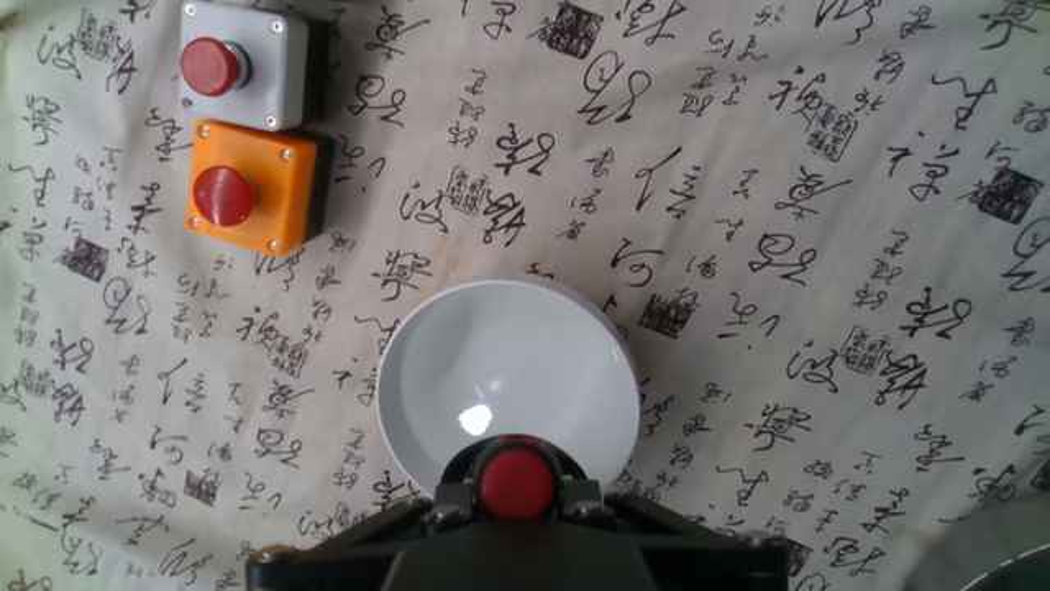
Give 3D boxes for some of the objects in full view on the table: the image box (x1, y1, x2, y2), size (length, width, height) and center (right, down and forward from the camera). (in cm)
orange emergency stop button: [187, 120, 318, 256], [8.2, 7.9, 7.9], [-18.7, -7.9, 52.5] cm

